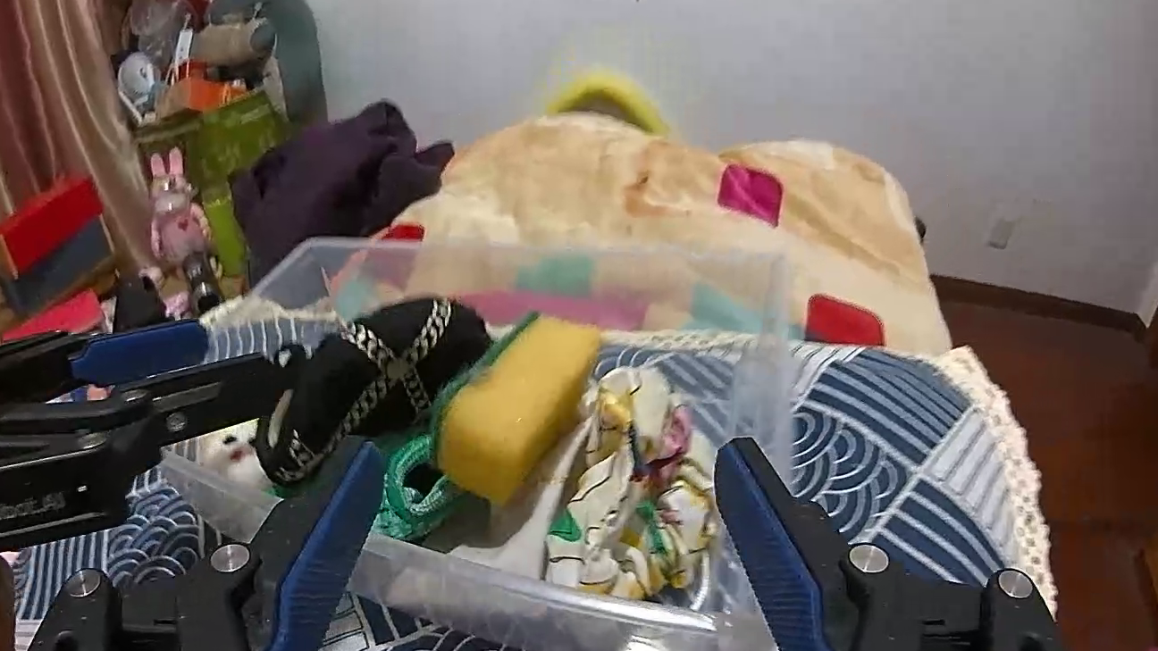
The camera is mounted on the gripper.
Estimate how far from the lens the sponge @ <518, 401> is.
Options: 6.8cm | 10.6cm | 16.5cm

16.5cm

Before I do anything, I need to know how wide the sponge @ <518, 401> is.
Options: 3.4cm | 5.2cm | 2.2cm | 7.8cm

3.4cm

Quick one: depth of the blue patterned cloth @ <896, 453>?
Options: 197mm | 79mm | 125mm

197mm

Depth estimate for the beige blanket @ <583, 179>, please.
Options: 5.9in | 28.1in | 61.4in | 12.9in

28.1in

